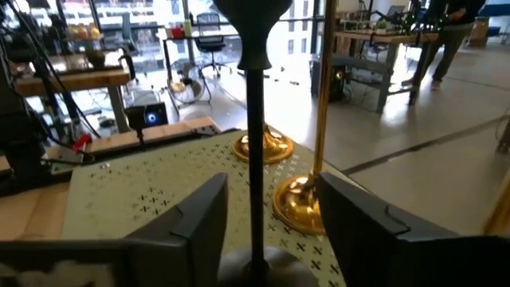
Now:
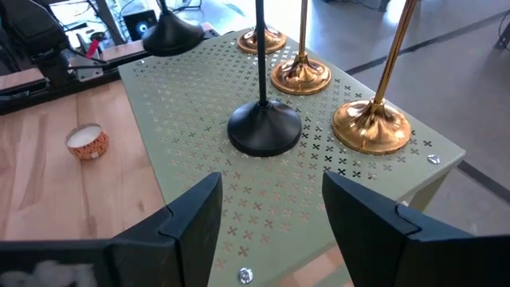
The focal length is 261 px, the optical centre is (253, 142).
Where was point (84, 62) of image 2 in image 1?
[64, 153]
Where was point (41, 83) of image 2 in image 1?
[7, 173]
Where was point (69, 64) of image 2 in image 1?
[45, 155]
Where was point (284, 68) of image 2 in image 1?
[292, 189]
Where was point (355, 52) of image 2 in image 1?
[357, 149]
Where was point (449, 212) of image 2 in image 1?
out of view
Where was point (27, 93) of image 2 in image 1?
out of view
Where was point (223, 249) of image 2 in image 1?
out of view
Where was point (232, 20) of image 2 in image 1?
[238, 114]
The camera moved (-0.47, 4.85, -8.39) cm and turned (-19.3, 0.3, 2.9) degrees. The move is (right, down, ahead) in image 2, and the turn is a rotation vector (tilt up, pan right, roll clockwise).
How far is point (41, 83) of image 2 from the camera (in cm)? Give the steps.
In image 1: (7, 173)
Lens distortion: small
Without the rotation = (7, 173) rotated by (19.3, -0.3, -2.9) degrees = (2, 97)
Disparity in x = 2 - 41 = -39 px
Pixels from centre = 2 - 253 = -251 px
Depth = (focal length * move right - pixels from centre * move ahead) / disparity = (261 * (-0.47) - (-251) * (-8.39)) / (-39) = (-122.67 - 2105.89) / (-39) = -2228.56 / (-39) = 57.1 cm
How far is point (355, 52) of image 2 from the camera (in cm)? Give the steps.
In image 1: (357, 149)
Lens distortion: small
Without the rotation = (357, 149) rotated by (19.3, -0.3, -2.9) degrees = (359, 53)
Disparity in x = 359 - 355 = 4 px, too small to triangulate
Depth ~ 226.5 cm
